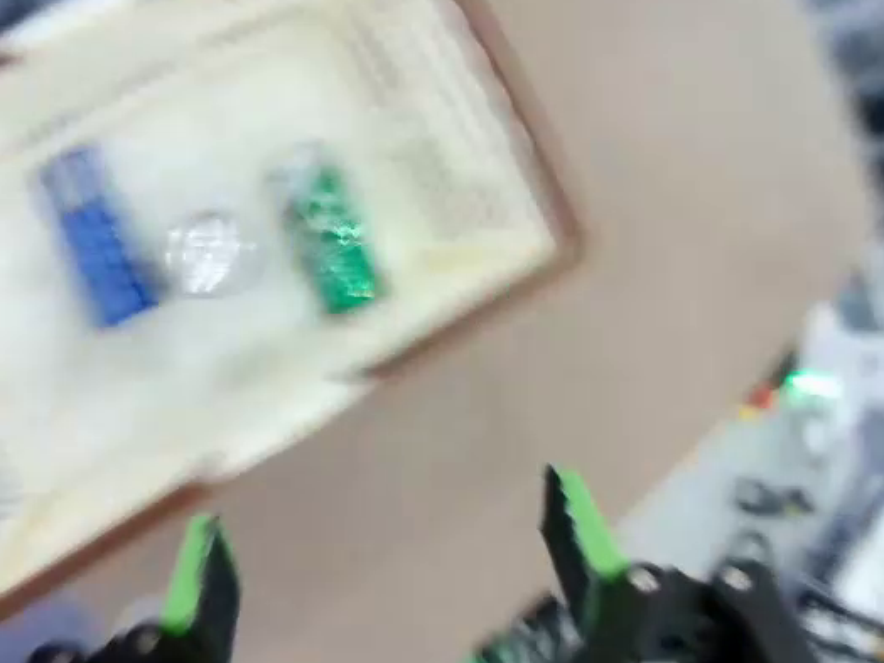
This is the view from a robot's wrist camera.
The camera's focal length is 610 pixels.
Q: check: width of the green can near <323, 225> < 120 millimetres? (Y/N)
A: Y
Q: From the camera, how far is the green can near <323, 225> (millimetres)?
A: 443 millimetres
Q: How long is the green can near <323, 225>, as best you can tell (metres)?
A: 0.129 metres
